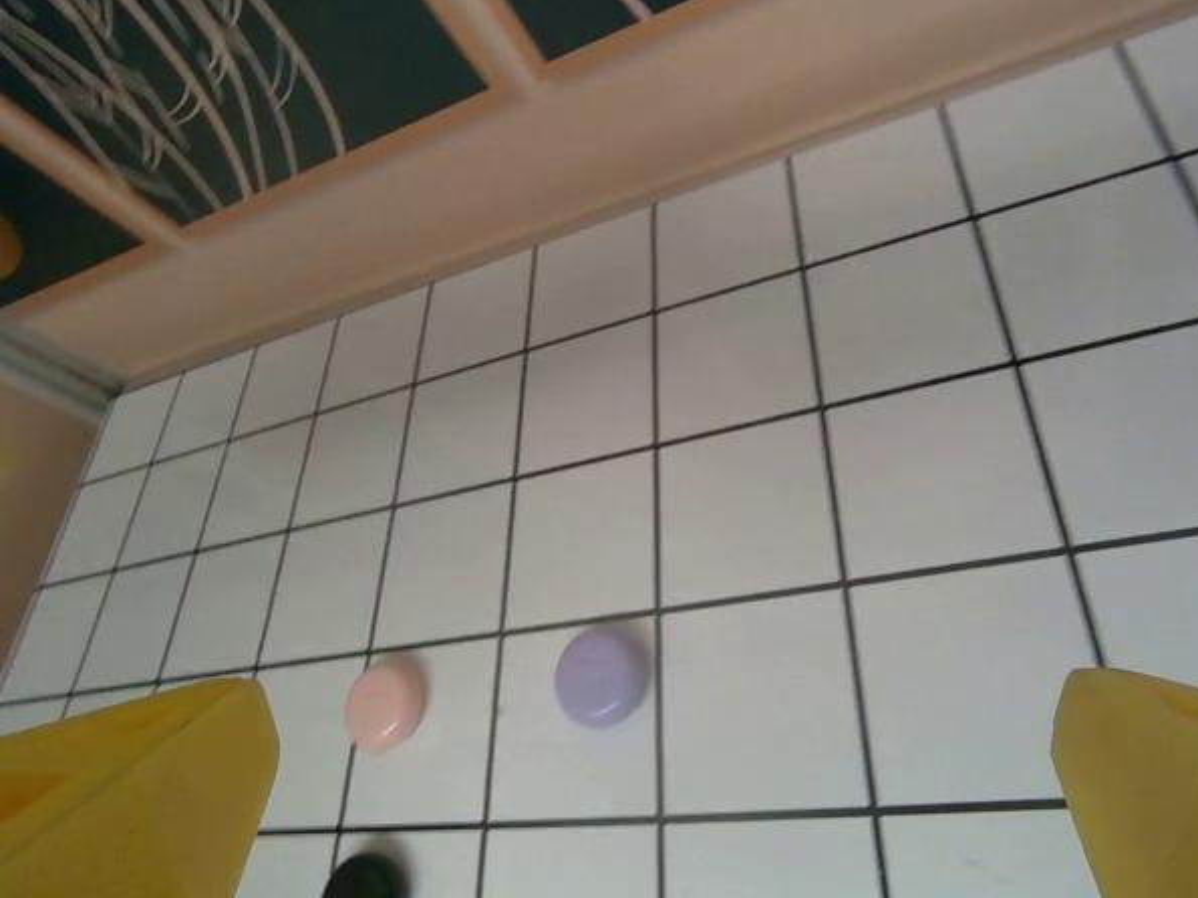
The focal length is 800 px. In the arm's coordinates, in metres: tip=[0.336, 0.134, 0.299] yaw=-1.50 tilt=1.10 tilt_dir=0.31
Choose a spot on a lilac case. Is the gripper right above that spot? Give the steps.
Lilac case: pixel (601, 675)
Going straight down, the gripper lands at: (977, 874)
Gap right in the picture: about -0.164 m
Gap up in the picture: about 0.097 m
Picture right, in the arm's axes = (cos(yaw), sin(yaw)) = (cos(-1.50), sin(-1.50)) = (0.071, -0.997)
Picture up, in the arm's axes = (-sin(yaw), cos(yaw)) = (0.997, 0.071)
Move = gap right * picture right + gap up * picture up = -0.164 * (0.071, -0.997) + 0.097 * (0.997, 0.071) = (0.085, 0.170) m
New position = tip + move = (0.336, 0.134) + (0.085, 0.170) = (0.421, 0.304) m
Length of the move = sqrt(0.085^2 + 0.170^2) = 0.190 m
Lined up (within 0.02 m)? 0.190 >= 0.02, so no
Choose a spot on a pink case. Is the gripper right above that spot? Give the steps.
Pink case: pixel (385, 701)
Going straight down, the gripper lands at: (977, 874)
Gap right in the picture: about -0.305 m
Gap up in the picture: about 0.099 m
Picture right, in the arm's axes = (cos(yaw), sin(yaw)) = (cos(-1.50), sin(-1.50)) = (0.071, -0.997)
Picture up, in the arm's axes = (-sin(yaw), cos(yaw)) = (0.997, 0.071)
Move = gap right * picture right + gap up * picture up = -0.305 * (0.071, -0.997) + 0.099 * (0.997, 0.071) = (0.077, 0.311) m
New position = tip + move = (0.336, 0.134) + (0.077, 0.311) = (0.413, 0.445) m
Length of the move = sqrt(0.077^2 + 0.311^2) = 0.320 m
Lined up (within 0.02 m)? 0.320 >= 0.02, so no
